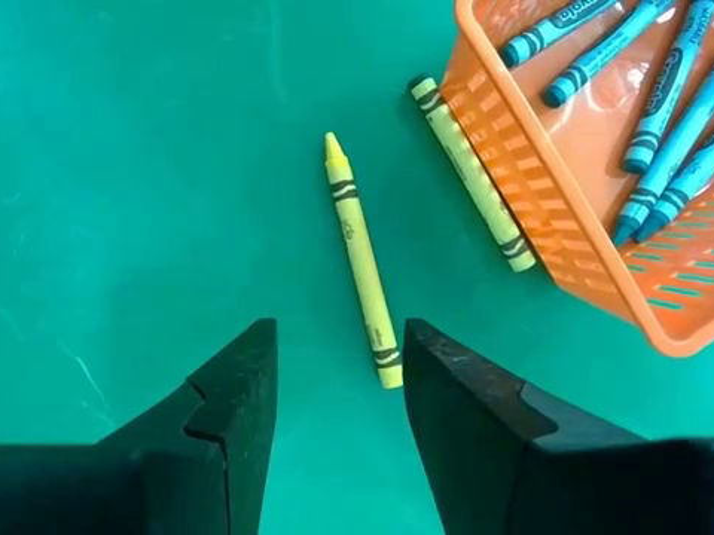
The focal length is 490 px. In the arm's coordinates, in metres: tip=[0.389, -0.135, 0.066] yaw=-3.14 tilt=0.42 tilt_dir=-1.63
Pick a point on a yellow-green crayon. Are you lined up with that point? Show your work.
Yellow-green crayon: at (362, 283)
Where the gripper would land: (327, 326)
Error right in the picture ≈ 0.012 m
Error up in the picture ≈ 0.016 m
Picture right, in the arm's axes = (cos(yaw), sin(yaw)) = (cos(-3.14), sin(-3.14)) = (-1.000, -0.002)
Picture up, in the arm's axes = (-sin(yaw), cos(yaw)) = (0.002, -1.000)
Move = error right × picture right + error up × picture up = 0.012 × (-1.000, -0.002) + 0.016 × (0.002, -1.000) = (-0.012, -0.016) m
Goal = tip + move = (0.389, -0.135) + (-0.012, -0.016) = (0.377, -0.151) m
Length of the move = √((-0.012)² + (-0.016)²) = 0.02000 m
Lined up (within 0.02 m)? 0.02000 ≥ 0.02, so no
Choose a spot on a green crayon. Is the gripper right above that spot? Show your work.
Green crayon: at (470, 170)
Where the gripper would land: (327, 326)
Error right in the picture ≈ 0.050 m
Error up in the picture ≈ 0.056 m
Picture right, in the arm's axes = (cos(yaw), sin(yaw)) = (cos(-3.14), sin(-3.14)) = (-1.000, -0.002)
Picture up, in the arm's axes = (-sin(yaw), cos(yaw)) = (0.002, -1.000)
Move = error right × picture right + error up × picture up = 0.050 × (-1.000, -0.002) + 0.056 × (0.002, -1.000) = (-0.050, -0.056) m
Goal = tip + move = (0.389, -0.135) + (-0.050, -0.056) = (0.339, -0.191) m
Length of the move = √((-0.050)² + (-0.056)²) = 0.075 m
Lined up (within 0.02 m)? 0.075 ≥ 0.02, so no
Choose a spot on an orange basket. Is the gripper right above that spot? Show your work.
Orange basket: at (664, 297)
Where the gripper would land: (327, 326)
Error right in the picture ≈ 0.099 m
Error up in the picture ≈ 0.011 m
Picture right, in the arm's axes = (cos(yaw), sin(yaw)) = (cos(-3.14), sin(-3.14)) = (-1.000, -0.002)
Picture up, in the arm's axes = (-sin(yaw), cos(yaw)) = (0.002, -1.000)
Move = error right × picture right + error up × picture up = 0.099 × (-1.000, -0.002) + 0.011 × (0.002, -1.000) = (-0.099, -0.011) m
Goal = tip + move = (0.389, -0.135) + (-0.099, -0.011) = (0.290, -0.146) m
Length of the move = √((-0.099)² + (-0.011)²) = 0.100 m
Lined up (within 0.02 m)? 0.100 ≥ 0.02, so no
